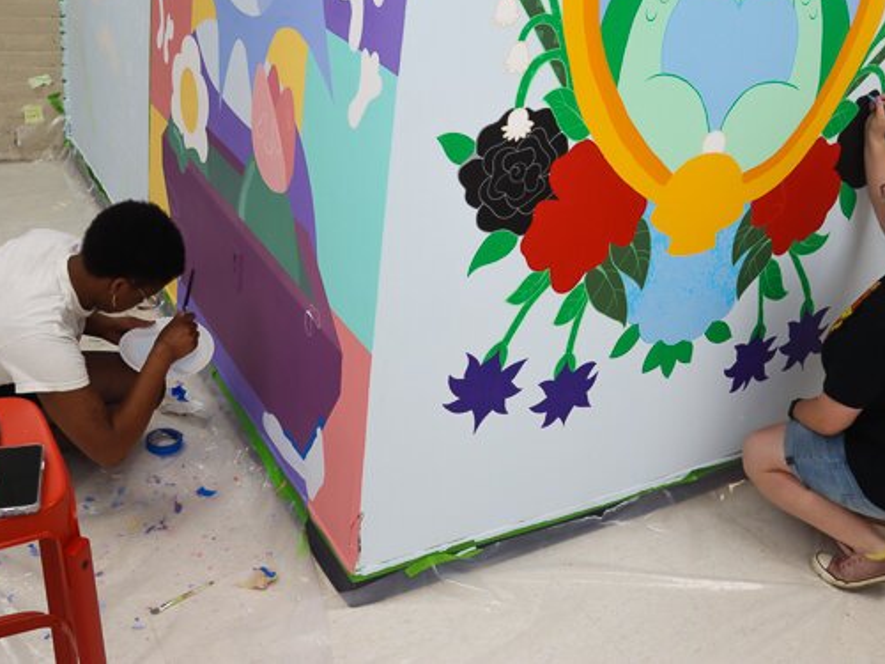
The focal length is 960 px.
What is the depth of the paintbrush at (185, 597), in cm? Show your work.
Opposite edges: (149, 613), (215, 581)
Real span across the view ≈ 13.9 cm
Apparent span = √((215 - 149)² + (613 - 581)²) = 73 px
Distance from the camera = focal length × real span / apparent span = 960 × 13.9 / 73 = 182.8 cm
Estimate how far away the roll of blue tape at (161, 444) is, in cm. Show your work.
Opposite edges: (144, 442), (184, 442)
Real span across the view ≈ 9.6 cm
Apparent span = 184 - 144 = 40 px
Distance from the camera = focal length × real span / apparent span = 960 × 9.6 / 40 = 230.4 cm
